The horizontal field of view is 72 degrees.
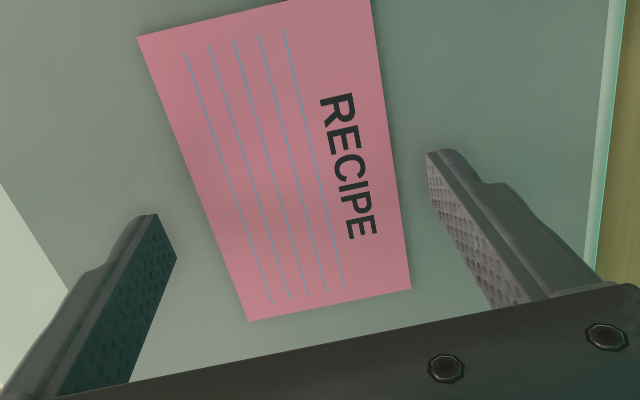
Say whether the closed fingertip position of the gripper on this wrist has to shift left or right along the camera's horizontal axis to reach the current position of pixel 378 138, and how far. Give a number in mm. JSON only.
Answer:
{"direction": "right", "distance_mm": 30}

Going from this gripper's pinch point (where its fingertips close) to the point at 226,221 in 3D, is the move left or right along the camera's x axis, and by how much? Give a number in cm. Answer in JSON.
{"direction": "left", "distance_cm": 2.9}

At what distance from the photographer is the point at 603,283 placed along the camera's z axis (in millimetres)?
78

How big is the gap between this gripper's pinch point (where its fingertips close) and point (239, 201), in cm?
3.0

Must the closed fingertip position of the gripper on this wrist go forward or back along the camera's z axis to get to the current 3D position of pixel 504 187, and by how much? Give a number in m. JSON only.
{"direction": "back", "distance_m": 0.037}

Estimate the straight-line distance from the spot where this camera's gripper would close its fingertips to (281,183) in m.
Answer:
0.02

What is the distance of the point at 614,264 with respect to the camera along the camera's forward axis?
0.23m

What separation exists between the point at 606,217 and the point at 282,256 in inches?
6.39

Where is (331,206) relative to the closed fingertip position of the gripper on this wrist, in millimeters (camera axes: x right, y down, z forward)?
(13, 0, 23)

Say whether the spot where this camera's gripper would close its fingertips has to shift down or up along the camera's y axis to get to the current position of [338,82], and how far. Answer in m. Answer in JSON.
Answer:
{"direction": "up", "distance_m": 0.043}

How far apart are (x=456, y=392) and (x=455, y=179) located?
80mm

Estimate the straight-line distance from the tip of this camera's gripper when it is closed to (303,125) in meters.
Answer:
0.03

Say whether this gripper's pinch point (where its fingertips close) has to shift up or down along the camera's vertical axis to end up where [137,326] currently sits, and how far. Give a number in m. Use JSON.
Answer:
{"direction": "down", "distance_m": 0.033}

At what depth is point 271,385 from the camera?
61 mm

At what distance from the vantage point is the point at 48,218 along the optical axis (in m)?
0.17

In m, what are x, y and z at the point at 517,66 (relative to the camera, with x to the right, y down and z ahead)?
(0.070, -0.047, 0.155)

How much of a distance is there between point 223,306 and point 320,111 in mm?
101

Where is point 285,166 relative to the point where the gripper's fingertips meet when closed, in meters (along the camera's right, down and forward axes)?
(-0.005, -0.015, 0.013)

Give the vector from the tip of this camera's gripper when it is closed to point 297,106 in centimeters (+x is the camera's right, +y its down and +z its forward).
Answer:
(0.1, -3.6, 0.3)

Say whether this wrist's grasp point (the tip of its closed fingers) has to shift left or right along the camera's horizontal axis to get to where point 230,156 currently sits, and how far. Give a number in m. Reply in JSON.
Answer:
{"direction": "left", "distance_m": 0.025}
